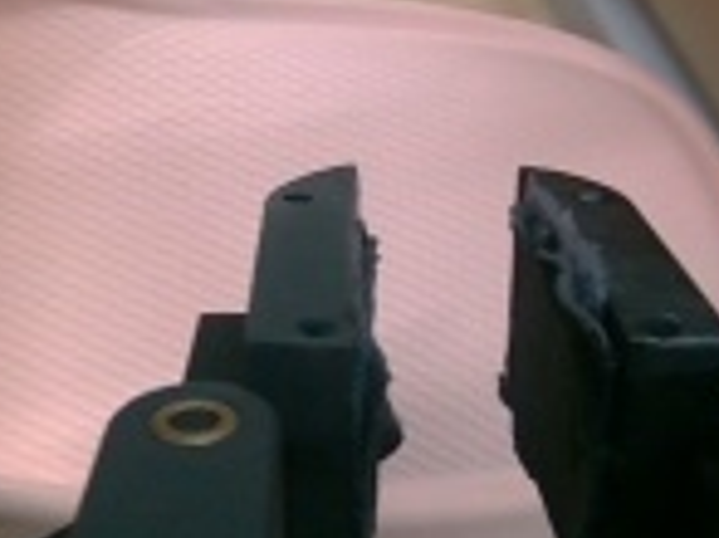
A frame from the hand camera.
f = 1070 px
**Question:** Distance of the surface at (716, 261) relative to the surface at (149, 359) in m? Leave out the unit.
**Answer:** 0.085

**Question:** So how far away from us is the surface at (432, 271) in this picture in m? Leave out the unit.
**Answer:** 0.161

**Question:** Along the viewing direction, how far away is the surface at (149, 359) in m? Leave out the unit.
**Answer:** 0.143

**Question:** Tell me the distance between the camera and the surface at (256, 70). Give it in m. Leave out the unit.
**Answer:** 0.159

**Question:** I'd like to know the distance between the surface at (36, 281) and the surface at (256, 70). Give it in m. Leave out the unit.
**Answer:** 0.045

